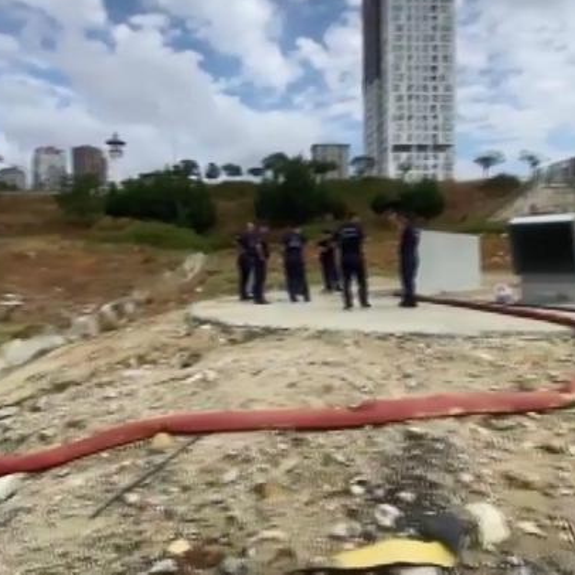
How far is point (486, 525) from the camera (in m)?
4.02
